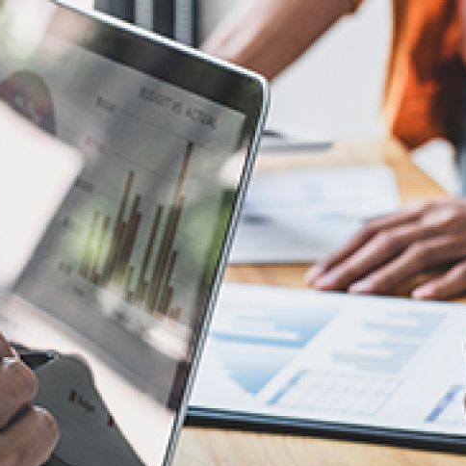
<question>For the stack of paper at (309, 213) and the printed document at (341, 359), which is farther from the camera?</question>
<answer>the stack of paper</answer>
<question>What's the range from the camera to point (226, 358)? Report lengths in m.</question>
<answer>1.29 metres</answer>
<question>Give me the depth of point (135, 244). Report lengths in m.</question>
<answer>1.08 metres</answer>
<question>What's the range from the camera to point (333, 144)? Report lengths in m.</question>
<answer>1.74 metres</answer>
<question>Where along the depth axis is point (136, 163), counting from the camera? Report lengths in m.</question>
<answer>1.08 metres</answer>
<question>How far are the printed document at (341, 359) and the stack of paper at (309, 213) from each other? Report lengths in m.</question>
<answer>0.30 metres</answer>
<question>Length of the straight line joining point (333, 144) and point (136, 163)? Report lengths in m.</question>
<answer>0.68 metres</answer>
